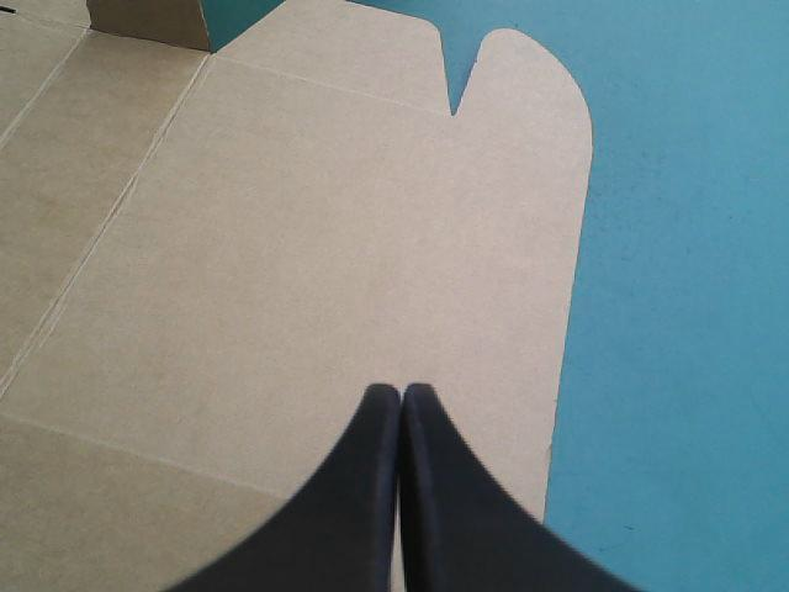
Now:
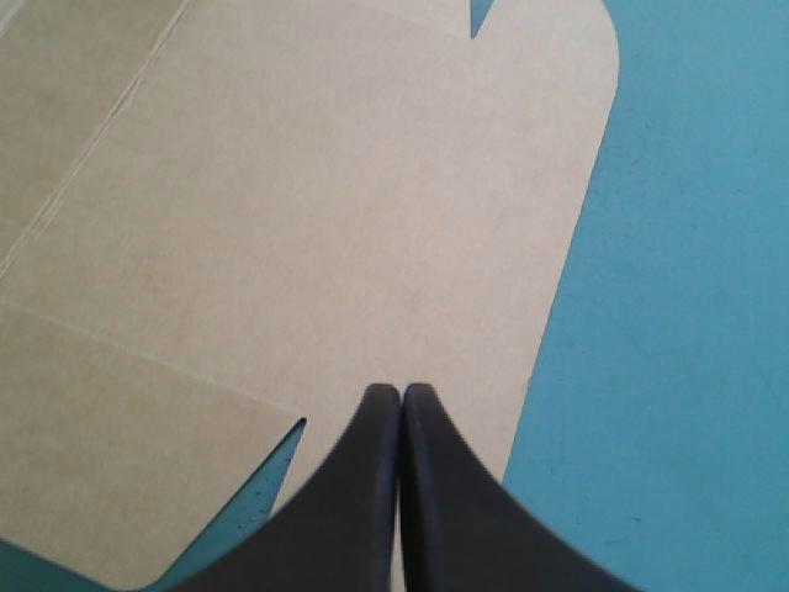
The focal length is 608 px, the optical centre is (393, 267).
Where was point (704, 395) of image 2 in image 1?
[695, 411]
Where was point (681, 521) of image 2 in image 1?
[671, 530]
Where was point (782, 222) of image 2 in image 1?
[772, 247]
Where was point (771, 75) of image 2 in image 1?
[765, 105]
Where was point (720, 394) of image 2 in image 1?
[711, 410]
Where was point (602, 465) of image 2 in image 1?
[598, 476]
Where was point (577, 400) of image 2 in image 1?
[575, 414]
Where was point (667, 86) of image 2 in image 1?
[665, 116]
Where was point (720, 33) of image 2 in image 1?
[717, 65]
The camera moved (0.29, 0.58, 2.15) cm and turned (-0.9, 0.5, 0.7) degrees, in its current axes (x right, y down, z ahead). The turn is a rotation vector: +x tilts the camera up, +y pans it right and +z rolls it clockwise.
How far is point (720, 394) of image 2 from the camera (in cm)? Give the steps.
Match in image 1: (711, 410)
Lens distortion: small
With the camera's turn undone = (711, 410) rotated by (0.9, -0.5, -0.7) degrees = (705, 396)
Parallax in x = 705 - 720 = -15 px
Pixels from centre = 705 - 393 = 312 px
Depth = (focal length * move right - pixels from centre * move ahead) / parallax = (608 * 0.29 - 312 * 2.15) / (-15) = (176.32 - 670.8) / (-15) = -494.48 / (-15) = 33.0 cm
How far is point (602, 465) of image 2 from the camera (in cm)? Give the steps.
Match in image 1: (598, 476)
Lens distortion: small
With the camera's turn undone = (598, 476) rotated by (0.9, -0.5, -0.7) degrees = (594, 462)
Parallax in x = 594 - 602 = -8 px, too small to triangulate
Depth ≈ 30.0 cm
